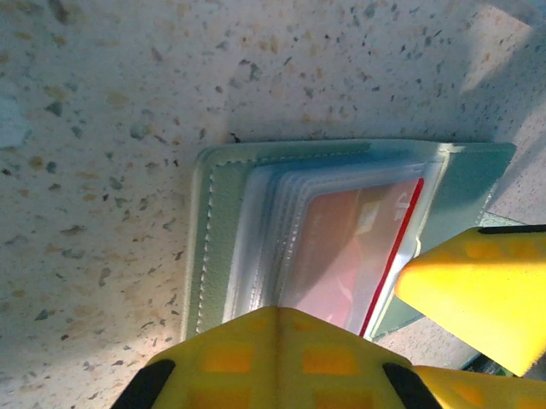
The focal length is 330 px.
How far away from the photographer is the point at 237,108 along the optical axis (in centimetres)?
7.5

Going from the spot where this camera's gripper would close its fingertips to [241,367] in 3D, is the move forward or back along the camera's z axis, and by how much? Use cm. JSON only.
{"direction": "back", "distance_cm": 3.1}

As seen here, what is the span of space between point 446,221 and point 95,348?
0.479 feet

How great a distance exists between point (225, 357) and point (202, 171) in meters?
0.039

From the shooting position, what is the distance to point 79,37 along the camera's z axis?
0.174 ft

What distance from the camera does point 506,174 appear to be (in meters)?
0.192

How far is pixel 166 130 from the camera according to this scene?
0.222ft

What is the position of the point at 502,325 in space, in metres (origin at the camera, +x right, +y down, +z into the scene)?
(0.082, 0.043, 0.118)

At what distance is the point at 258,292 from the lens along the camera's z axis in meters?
0.090

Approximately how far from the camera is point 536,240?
0.383 feet

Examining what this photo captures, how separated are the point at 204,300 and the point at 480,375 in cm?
7.0

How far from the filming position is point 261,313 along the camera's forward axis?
3.35 inches

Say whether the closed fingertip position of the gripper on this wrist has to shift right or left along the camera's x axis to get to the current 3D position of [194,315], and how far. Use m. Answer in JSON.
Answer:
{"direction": "left", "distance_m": 0.023}

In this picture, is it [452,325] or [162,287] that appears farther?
[452,325]

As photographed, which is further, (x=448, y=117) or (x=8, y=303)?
(x=448, y=117)

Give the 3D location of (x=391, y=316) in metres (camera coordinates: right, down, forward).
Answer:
(0.058, 0.056, 0.163)

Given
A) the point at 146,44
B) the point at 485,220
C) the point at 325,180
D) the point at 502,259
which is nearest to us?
the point at 146,44

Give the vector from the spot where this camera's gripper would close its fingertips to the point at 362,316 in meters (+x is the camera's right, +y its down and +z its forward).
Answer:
(0.034, 0.010, 0.038)

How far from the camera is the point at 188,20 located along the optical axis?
61mm

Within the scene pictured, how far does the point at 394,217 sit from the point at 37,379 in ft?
0.356

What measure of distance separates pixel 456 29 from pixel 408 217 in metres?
0.064

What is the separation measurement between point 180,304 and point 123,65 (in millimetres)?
62

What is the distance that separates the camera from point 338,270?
10.4 cm

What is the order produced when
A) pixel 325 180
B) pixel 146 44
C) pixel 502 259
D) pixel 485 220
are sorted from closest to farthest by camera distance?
pixel 146 44
pixel 325 180
pixel 502 259
pixel 485 220

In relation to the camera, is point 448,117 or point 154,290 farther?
point 448,117

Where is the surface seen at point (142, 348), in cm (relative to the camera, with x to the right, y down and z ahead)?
(-3.6, 4.0, 9.0)

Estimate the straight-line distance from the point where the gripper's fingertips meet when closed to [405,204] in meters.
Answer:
0.060
